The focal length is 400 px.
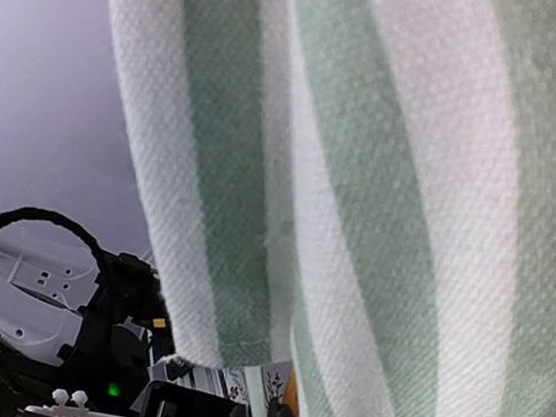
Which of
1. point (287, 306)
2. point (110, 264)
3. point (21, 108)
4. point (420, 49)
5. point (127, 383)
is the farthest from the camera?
point (21, 108)

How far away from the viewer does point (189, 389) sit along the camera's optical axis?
0.615 feet

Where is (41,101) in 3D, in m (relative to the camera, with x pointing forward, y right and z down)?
(0.515, -0.360, -0.166)

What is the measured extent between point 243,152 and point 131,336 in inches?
10.96

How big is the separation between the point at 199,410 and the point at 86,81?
20.37 inches

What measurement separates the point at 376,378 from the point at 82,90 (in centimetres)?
60.2

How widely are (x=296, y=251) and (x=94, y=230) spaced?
684 millimetres

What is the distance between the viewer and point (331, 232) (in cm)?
5.8

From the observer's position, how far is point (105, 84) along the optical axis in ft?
1.775

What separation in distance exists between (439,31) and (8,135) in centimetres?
65.8

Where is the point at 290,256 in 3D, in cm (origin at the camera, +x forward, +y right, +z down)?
(6.6, 0.2, 0.8)

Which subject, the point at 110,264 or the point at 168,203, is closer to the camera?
the point at 168,203

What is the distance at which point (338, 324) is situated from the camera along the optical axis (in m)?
0.062

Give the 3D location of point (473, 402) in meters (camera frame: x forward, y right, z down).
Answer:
(0.054, 0.033, 0.032)

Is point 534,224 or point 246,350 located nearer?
point 534,224

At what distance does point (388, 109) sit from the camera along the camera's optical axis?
0.166 feet

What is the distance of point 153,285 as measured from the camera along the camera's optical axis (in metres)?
0.463

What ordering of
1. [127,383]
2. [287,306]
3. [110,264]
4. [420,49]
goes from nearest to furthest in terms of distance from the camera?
[420,49] → [287,306] → [127,383] → [110,264]

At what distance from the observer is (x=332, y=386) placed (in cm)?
6.5

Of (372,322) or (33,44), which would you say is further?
(33,44)

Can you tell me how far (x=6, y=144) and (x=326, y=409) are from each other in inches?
25.71

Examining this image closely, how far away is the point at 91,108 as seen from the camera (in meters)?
0.552

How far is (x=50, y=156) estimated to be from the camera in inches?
22.23
